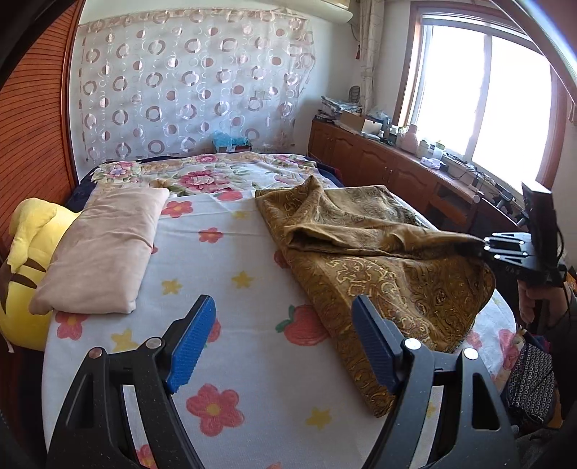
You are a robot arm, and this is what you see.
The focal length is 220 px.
I want the one farther from the camera, the surface at <286, 357> or the surface at <377, 162>. Use a full sentence.
Answer: Of the pair the surface at <286, 357> and the surface at <377, 162>, the one farther out is the surface at <377, 162>.
Which is at less depth: the surface at <214, 97> or the surface at <362, 200>? Use a full sentence.
Answer: Of the surface at <214, 97> and the surface at <362, 200>, the shallower in depth is the surface at <362, 200>.
What is the distance between the camera and the surface at <126, 219>, in mm? Use a full sentence.
Answer: As far as I can tell, the surface at <126, 219> is 234 mm from the camera.
